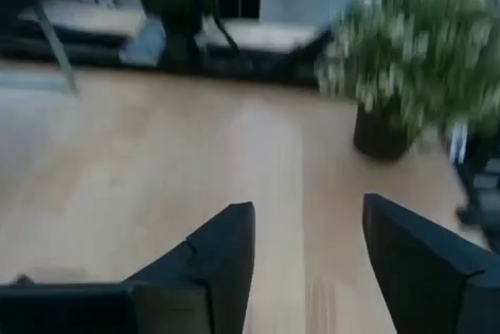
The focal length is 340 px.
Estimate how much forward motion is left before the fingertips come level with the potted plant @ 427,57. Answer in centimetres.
Something like 17.2 cm.
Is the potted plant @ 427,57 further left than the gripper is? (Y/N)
N.
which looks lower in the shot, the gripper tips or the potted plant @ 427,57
The gripper tips are lower in the shot.
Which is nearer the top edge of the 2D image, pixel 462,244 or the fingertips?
The fingertips are nearer the top of the 2D image than pixel 462,244.
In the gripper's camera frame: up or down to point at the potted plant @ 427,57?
Move up in the image.
